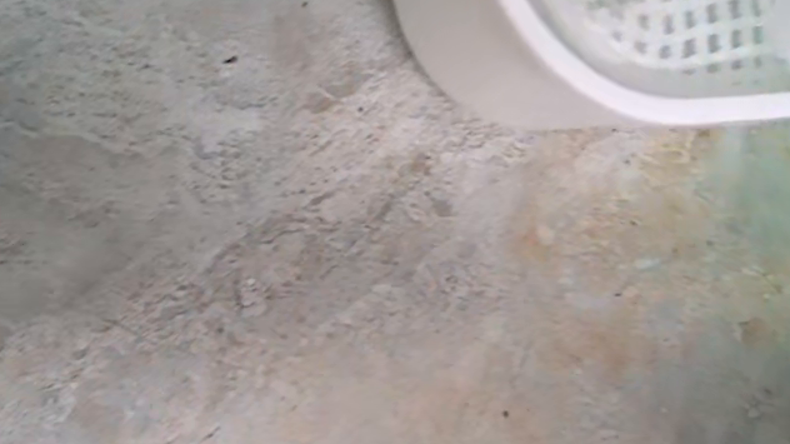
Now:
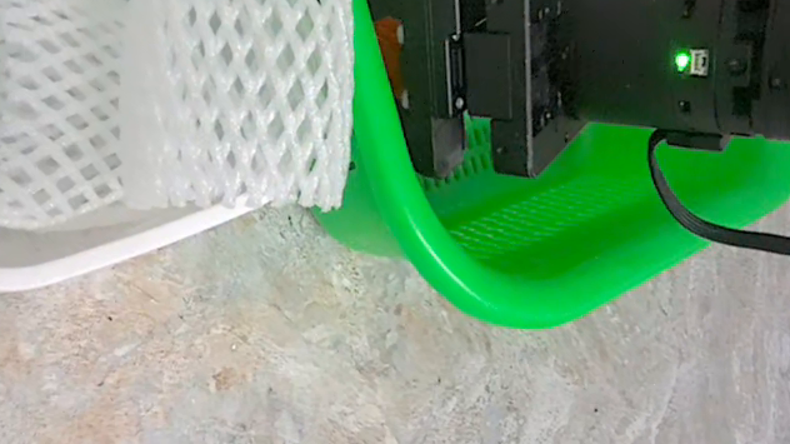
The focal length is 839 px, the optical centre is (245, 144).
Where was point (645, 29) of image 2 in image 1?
moved
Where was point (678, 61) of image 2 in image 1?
moved
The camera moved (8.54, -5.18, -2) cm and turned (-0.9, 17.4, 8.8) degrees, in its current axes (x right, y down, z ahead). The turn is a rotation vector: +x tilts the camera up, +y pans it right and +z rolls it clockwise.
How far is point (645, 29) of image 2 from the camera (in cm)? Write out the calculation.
Same point in image 1: it moved, so can't triangulate
Depth by eye ~ 23.9 cm
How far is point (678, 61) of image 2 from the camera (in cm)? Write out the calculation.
Same point in image 1: it moved, so can't triangulate
Depth by eye ~ 23.1 cm
